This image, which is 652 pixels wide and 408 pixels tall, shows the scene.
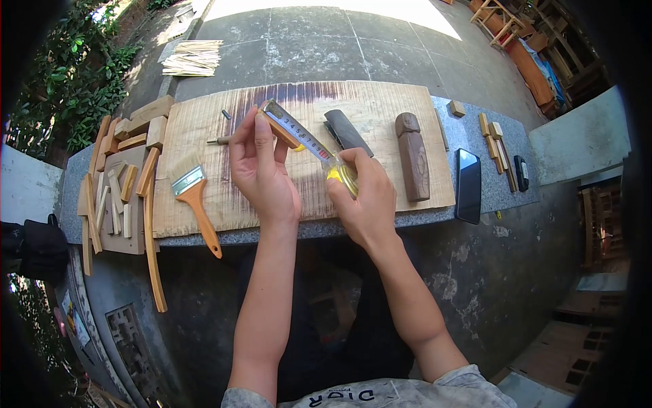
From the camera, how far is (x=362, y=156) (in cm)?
27.0

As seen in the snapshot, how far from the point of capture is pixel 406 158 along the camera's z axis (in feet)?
1.081

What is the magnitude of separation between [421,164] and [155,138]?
0.493 meters

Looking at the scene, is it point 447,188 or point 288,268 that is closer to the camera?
point 288,268

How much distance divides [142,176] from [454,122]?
690mm

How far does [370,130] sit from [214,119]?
29.1cm

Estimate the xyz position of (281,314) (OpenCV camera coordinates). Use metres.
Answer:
(-0.057, 0.155, 0.263)

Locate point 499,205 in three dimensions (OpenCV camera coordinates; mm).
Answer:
(465, 2, 397)

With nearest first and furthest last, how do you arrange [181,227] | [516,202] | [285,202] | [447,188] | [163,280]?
1. [285,202]
2. [181,227]
3. [447,188]
4. [516,202]
5. [163,280]

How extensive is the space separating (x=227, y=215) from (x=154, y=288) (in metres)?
0.212

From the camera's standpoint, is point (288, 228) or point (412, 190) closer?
point (288, 228)

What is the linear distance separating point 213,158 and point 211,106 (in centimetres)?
11.7

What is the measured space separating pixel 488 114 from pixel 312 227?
0.623 meters

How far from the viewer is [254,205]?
243 millimetres

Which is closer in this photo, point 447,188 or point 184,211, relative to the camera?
point 184,211

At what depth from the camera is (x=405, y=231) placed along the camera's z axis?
3.271ft

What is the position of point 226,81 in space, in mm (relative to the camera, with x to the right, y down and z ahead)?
(-771, -1002, 1349)

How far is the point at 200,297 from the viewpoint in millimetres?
848

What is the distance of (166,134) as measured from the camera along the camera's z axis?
318 millimetres

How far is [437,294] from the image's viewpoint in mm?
1001

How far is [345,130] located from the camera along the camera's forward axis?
1.058 feet

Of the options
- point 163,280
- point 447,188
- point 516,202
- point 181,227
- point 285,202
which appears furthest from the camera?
point 163,280

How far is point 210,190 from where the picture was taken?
312mm
